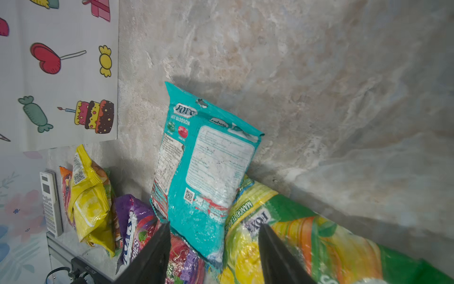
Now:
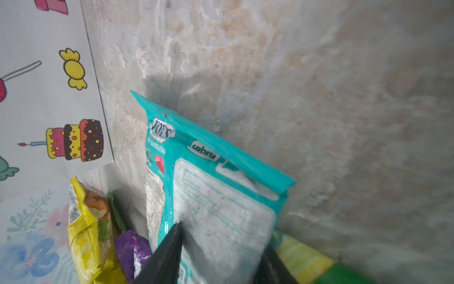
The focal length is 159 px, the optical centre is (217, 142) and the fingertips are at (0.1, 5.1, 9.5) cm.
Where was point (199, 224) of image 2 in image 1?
[213, 159]
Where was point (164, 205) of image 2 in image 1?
[181, 158]
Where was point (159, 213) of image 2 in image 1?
[174, 166]
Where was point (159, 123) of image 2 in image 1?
[183, 107]
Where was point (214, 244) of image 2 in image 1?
[221, 167]
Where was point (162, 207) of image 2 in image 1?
[178, 160]
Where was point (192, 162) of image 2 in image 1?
[212, 127]
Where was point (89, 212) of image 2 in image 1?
[95, 175]
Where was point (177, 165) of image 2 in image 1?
[201, 129]
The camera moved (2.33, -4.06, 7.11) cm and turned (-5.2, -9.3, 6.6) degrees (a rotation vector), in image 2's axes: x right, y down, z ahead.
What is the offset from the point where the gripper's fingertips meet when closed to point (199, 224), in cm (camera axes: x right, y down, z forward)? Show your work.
Same point in image 1: (213, 159)
Lens distortion: small
Corrected for the turn = (213, 159) rotated by (5.2, 9.3, -6.6) degrees = (240, 143)
Parallax in y = 143 - 224 = -81 px
Pixels from centre = 143 - 142 = 1 px
Depth = (focal length * move down - pixels from centre * move ahead) / parallax = (159 * (-4.06) - 1 * 7.11) / (-81) = (-645.54 - 7.11) / (-81) = -652.65 / (-81) = 8.1 cm
Right of the camera ≈ -0.9 cm
Down from the camera ≈ 3.9 cm
Offset = (right, down, depth) - fingertips = (-0.9, 3.9, 8.1) - (0.1, 5.1, 9.5) = (-1.0, -1.2, -1.4) cm
Between the fingers? maybe
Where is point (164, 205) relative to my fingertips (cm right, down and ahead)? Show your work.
Same point in image 1: (181, 158)
Lens distortion: small
Corrected for the turn = (181, 158) rotated by (5.2, 9.3, -6.6) degrees = (209, 146)
Parallax in y = 146 - 205 = -59 px
Pixels from centre = 146 - 142 = 4 px
Depth = (focal length * move down - pixels from centre * move ahead) / parallax = (159 * (-4.06) - 4 * 7.11) / (-59) = (-645.54 - 28.44) / (-59) = -673.98 / (-59) = 11.4 cm
Right of the camera ≈ -3.8 cm
Down from the camera ≈ 4.2 cm
Offset = (right, down, depth) - fingertips = (-3.8, 4.2, 11.4) - (0.1, 5.1, 9.5) = (-3.9, -0.9, 1.9) cm
Between the fingers? no
